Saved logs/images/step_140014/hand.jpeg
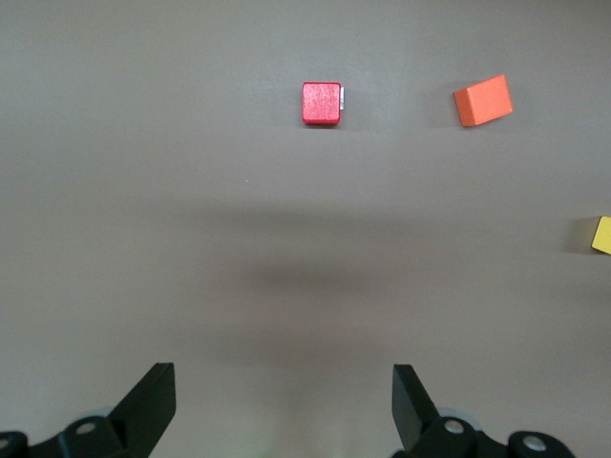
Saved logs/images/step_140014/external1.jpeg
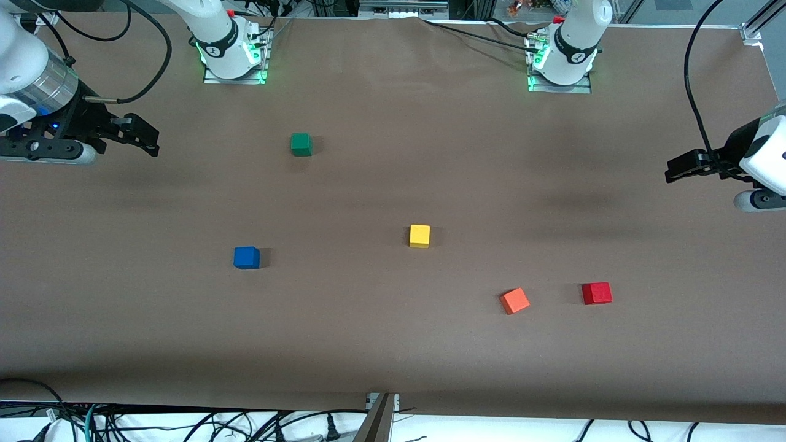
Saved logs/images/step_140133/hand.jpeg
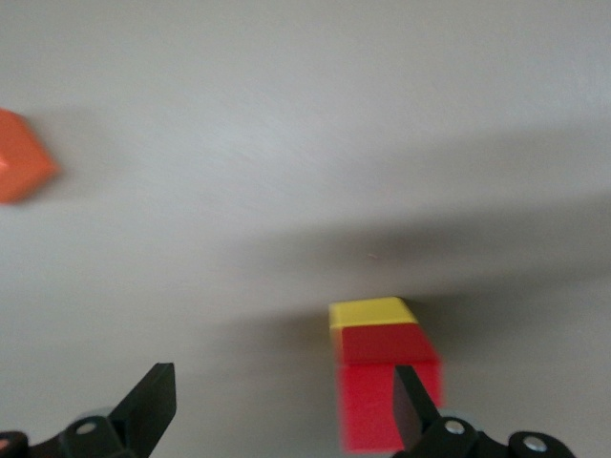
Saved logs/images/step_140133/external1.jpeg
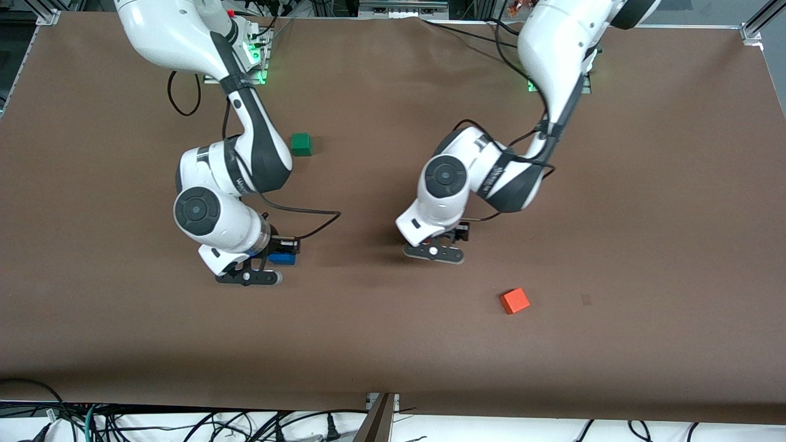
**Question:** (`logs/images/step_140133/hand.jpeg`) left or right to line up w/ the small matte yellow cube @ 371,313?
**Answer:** right

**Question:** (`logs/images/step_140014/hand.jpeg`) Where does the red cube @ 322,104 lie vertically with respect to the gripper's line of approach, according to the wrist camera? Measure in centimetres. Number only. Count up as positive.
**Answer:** 20.2

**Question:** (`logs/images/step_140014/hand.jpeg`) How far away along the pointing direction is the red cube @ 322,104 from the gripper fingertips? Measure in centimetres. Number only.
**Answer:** 33.8

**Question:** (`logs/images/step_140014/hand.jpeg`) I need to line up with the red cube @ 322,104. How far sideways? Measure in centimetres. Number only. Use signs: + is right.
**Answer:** 2.8

